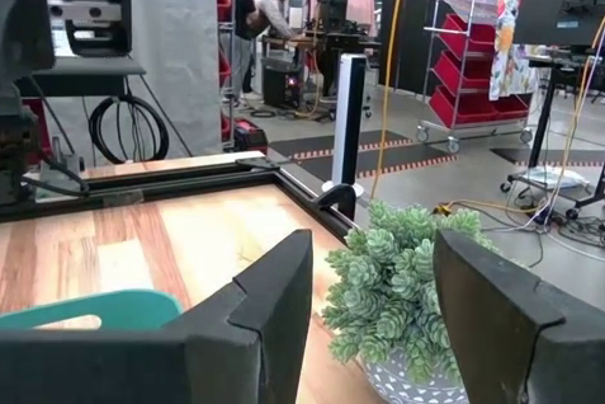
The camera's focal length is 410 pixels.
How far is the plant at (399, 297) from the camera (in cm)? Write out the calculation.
Actual size ≈ 10.3 cm
Edge pixels: (383, 360), (424, 208)
Size in the image = √((424 - 383)² + (360 - 208)²) = 157 px
Distance = focal length · actual size / size in the image = 410 · 10.3 / 157 = 26.9 cm
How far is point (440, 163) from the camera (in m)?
3.72
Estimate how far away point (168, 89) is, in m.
2.13
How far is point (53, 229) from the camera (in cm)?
50.2
